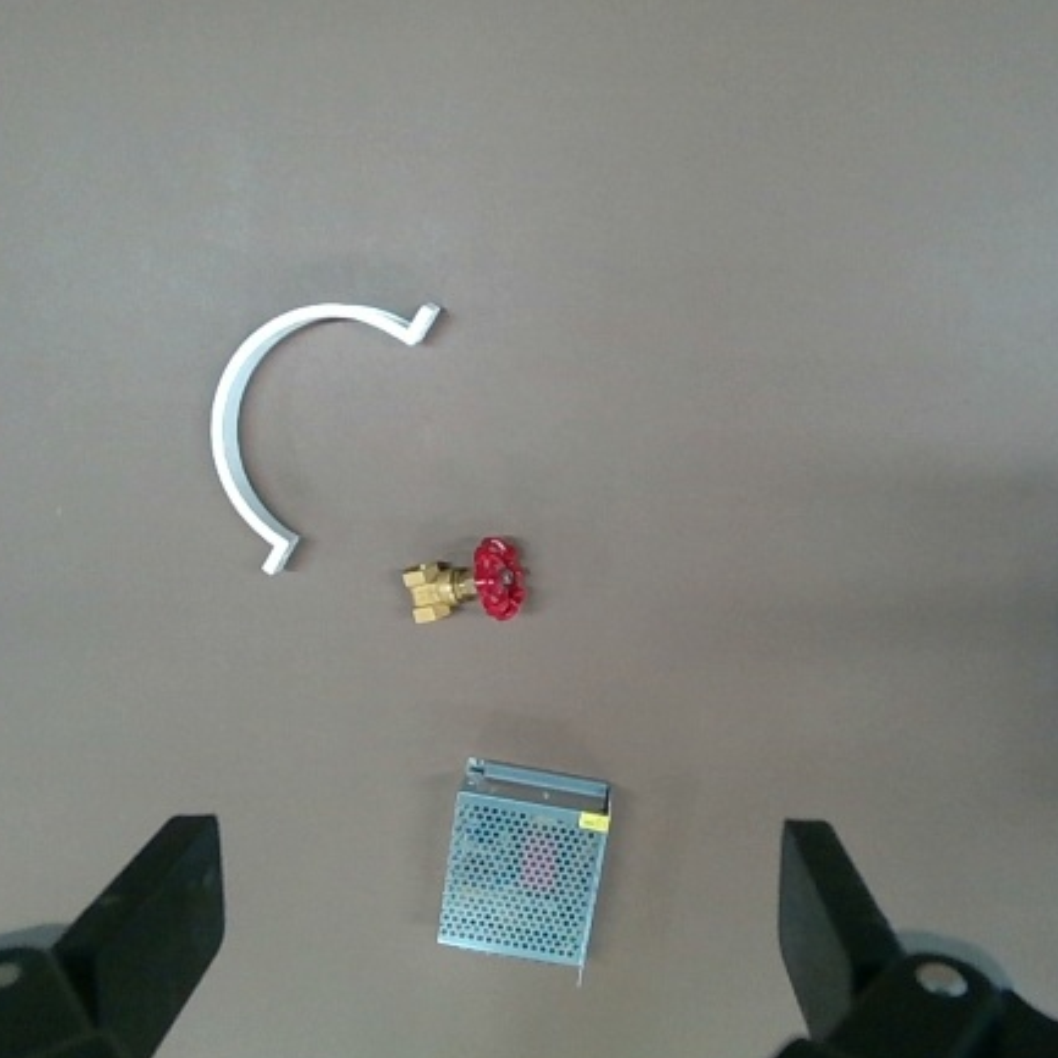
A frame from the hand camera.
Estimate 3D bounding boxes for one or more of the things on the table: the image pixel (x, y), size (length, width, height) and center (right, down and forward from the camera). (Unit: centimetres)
brass valve: [497, 577]; [7.3, 4.7, 4.3]; [-4.0, 3.2, 60.2] cm
white curved plastic part: [228, 399]; [19.8, 9.6, 2.4]; [-14.7, -7.9, 60.2] cm
metal power supply: [526, 851]; [12.1, 9.9, 3.5]; [-0.2, 22.1, 63.4] cm

